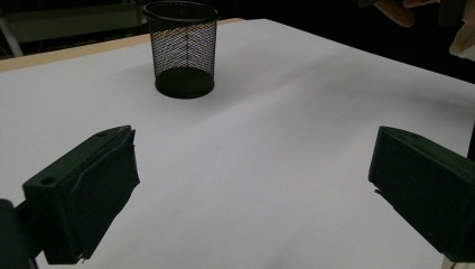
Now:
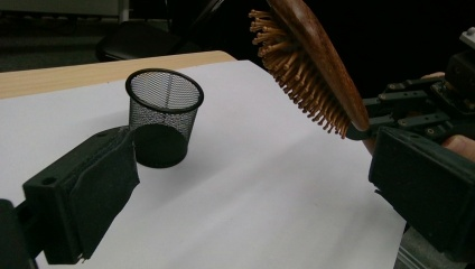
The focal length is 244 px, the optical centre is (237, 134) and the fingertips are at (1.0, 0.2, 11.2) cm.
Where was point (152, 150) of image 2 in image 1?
[178, 84]
